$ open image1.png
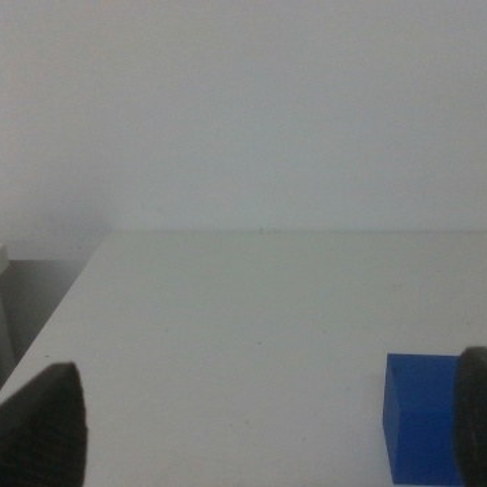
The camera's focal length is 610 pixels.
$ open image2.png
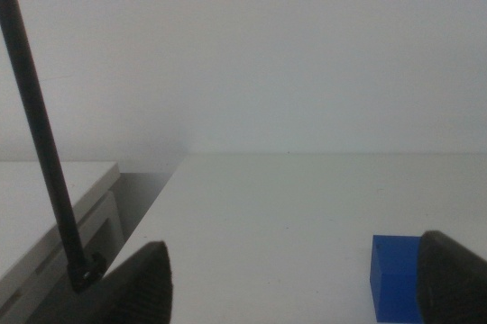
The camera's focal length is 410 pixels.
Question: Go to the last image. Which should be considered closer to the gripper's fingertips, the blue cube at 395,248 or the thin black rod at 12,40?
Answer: the blue cube

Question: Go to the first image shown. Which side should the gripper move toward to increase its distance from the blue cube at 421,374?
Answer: left

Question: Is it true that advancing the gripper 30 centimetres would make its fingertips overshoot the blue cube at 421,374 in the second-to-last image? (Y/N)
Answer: Y

